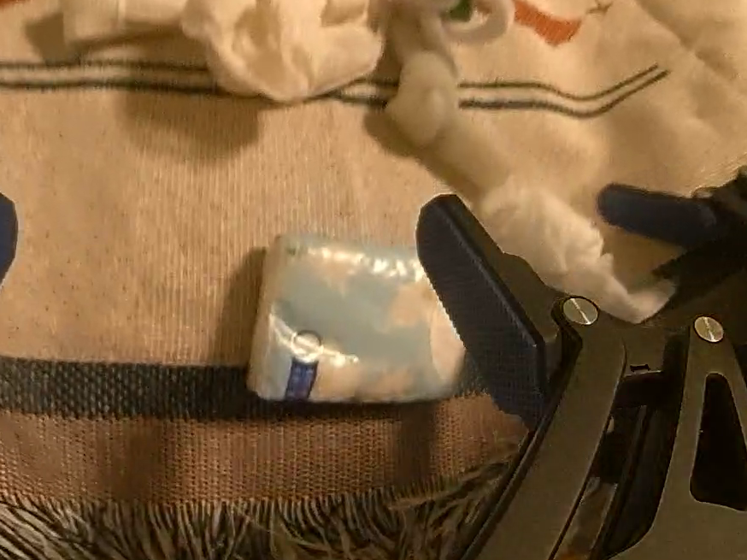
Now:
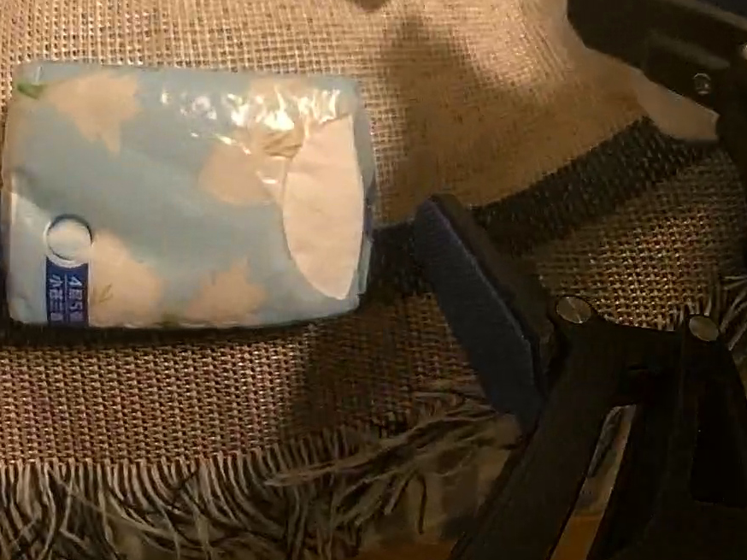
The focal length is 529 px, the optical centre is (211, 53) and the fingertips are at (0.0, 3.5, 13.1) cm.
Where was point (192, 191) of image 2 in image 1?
[383, 319]
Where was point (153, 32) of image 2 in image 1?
[345, 212]
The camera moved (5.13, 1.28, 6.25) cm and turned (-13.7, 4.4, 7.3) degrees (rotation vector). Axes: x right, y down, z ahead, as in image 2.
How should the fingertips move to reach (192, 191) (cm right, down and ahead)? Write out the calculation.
Match in image 1: (383, 319)
Lens distortion: too large to triangulate
Depth by eye ≈ 9.7 cm
Right of the camera = (x - centre x) * depth / focal length = (192 - 211) * 9.7 / 529 = -0.3 cm
Down from the camera = (y - centre y) * depth / focal length = (191 - 53) * 9.7 / 529 = 2.5 cm
From the fingertips = (right, down, depth) - fingertips = (-0.3, 2.5, 9.7) - (0.0, 3.5, 13.1) = (-0.3, -1.0, -3.4) cm
Between the fingers? maybe
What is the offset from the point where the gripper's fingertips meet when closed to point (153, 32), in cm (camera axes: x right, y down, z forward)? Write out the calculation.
Match in image 1: (345, 212)
Lens distortion: small
Without the rotation = (345, 212) rotated by (13.7, -4.4, -7.3) degrees = (308, 65)
Parallax in x = 308 - 153 = 155 px
Pixels from centre = 308 - 211 = 97 px
Depth = (focal length * move right - pixels from centre * move ahead) / parallax = (529 * 5.13 - 97 * 6.25) / 155 = (2713.77 - 606.25) / 155 = 2107.52 / 155 = 13.6 cm
Right of the camera = (x - centre x) * depth / focal length = (153 - 211) * 13.6 / 529 = -1.5 cm
Down from the camera = (y - centre y) * depth / focal length = (32 - 53) * 13.6 / 529 = -0.5 cm
From the fingertips = (right, down, depth) - fingertips = (-1.5, -0.5, 13.6) - (0.0, 3.5, 13.1) = (-1.5, -4.0, 0.5) cm
Between the fingers? no
